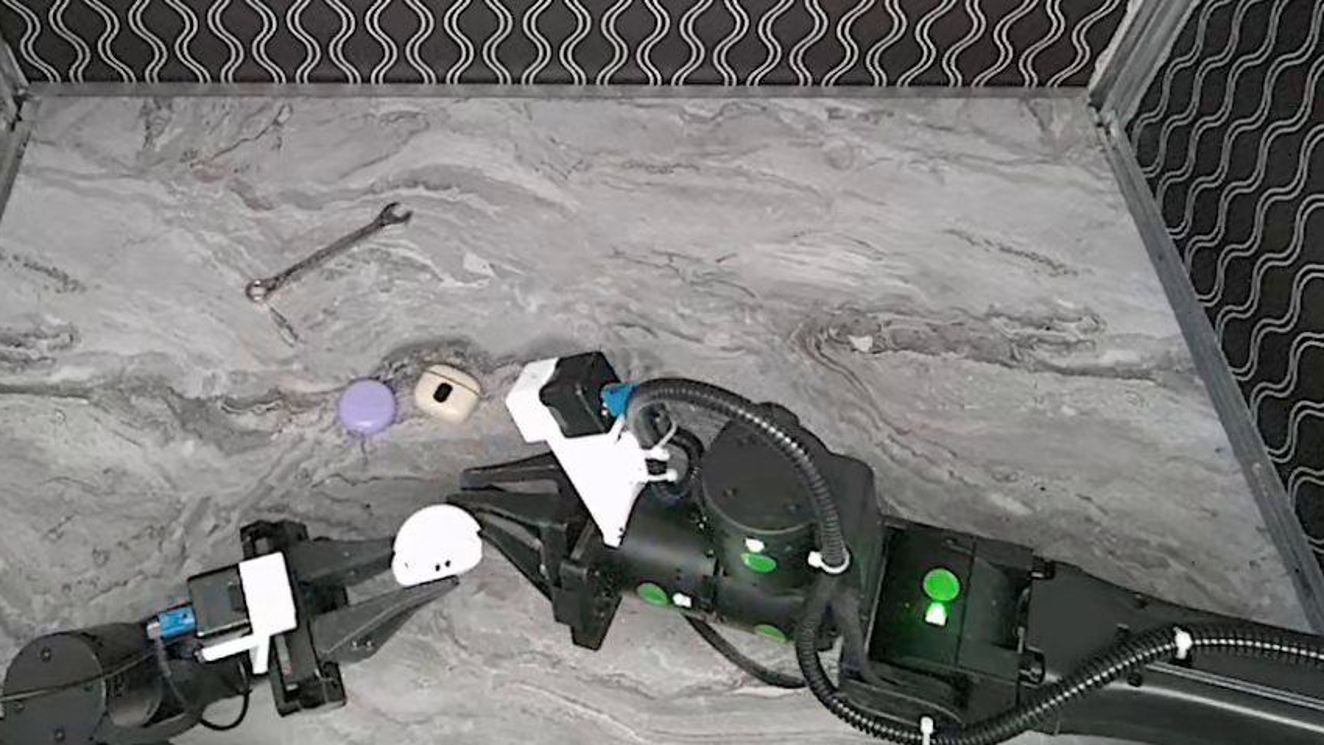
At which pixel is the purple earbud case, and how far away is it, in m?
(366, 404), 0.980 m
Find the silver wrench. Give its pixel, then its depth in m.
(254, 290), 1.069 m
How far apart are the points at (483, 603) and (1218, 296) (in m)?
0.751
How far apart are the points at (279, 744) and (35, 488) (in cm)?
29.8
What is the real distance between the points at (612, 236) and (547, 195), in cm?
8.0
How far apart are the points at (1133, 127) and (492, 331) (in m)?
0.742
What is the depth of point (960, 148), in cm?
118.9
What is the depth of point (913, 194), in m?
1.154
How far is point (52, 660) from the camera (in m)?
0.571
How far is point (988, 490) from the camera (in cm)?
95.0
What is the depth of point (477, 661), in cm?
86.3
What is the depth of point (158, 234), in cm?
111.6
